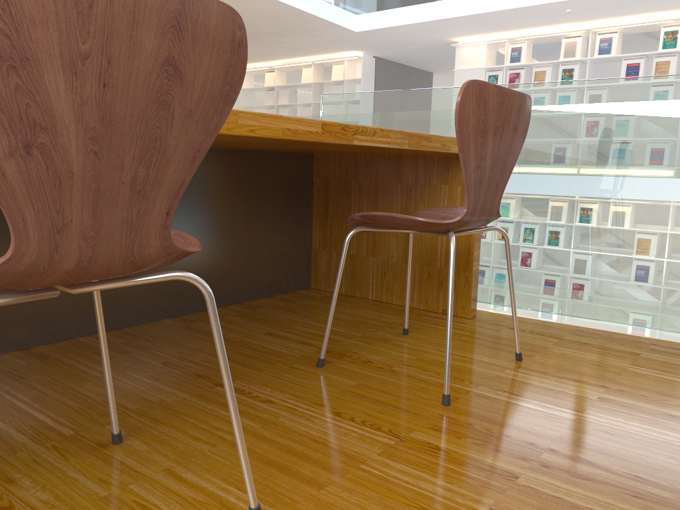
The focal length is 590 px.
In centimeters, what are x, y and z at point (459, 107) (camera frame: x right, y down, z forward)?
(24, -30, 120)

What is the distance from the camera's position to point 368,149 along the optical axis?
166cm

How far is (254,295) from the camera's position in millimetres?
2214

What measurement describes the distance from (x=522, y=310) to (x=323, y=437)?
6.34 meters

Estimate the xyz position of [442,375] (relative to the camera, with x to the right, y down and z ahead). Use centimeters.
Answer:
(25, 30, 146)

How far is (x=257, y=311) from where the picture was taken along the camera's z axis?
80.6 inches

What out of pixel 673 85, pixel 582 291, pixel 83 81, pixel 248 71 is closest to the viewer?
pixel 83 81

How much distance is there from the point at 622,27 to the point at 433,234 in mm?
6889

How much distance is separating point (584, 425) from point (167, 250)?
3.01 feet

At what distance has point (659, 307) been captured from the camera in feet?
5.94

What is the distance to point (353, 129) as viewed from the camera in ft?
4.59

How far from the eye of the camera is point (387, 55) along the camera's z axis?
376 inches

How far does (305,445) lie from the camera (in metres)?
1.07

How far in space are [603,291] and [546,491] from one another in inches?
44.1

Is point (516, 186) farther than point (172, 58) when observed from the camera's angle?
Yes

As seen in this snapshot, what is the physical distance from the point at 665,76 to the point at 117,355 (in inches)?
68.7

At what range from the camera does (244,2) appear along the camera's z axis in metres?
7.14

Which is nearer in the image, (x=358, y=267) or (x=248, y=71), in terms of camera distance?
(x=358, y=267)

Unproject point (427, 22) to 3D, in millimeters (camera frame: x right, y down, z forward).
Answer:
(1103, -2908, 7379)

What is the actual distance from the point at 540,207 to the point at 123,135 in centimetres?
163

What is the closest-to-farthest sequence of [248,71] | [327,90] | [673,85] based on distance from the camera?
1. [673,85]
2. [248,71]
3. [327,90]

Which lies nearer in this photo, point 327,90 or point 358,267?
point 358,267

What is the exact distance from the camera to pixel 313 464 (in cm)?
100
